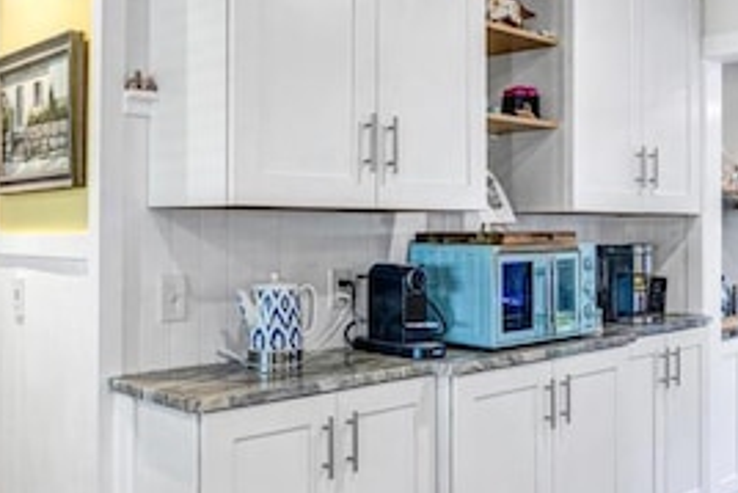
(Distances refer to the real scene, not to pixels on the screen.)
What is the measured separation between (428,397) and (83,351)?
992 millimetres

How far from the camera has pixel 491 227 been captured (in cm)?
344

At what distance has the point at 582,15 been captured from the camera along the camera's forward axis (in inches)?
131

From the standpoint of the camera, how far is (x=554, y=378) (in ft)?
9.76

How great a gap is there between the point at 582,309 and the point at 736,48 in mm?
1564

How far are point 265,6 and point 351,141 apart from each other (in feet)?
1.48

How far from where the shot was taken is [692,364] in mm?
3814

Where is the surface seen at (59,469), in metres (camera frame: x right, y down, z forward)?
(-0.90, 0.66, 2.70)

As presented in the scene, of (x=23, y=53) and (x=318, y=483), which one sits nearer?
(x=318, y=483)

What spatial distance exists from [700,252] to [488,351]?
5.36ft

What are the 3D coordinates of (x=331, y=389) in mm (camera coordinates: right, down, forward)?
(-93, 386, 2407)

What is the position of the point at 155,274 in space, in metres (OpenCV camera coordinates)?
(-0.60, 0.08, 2.58)

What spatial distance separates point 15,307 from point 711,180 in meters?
2.97

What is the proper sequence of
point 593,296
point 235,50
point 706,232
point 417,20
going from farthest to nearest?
point 706,232
point 593,296
point 417,20
point 235,50

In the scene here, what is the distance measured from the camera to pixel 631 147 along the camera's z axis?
11.8ft

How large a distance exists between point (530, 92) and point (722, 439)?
6.51 feet

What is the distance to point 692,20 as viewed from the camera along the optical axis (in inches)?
153

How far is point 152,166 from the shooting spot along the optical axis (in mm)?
2574

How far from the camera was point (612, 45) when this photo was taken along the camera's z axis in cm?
347

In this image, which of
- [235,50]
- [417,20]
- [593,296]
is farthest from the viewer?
[593,296]

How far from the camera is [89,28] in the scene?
2576mm

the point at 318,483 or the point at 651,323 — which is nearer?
the point at 318,483

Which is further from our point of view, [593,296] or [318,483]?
[593,296]
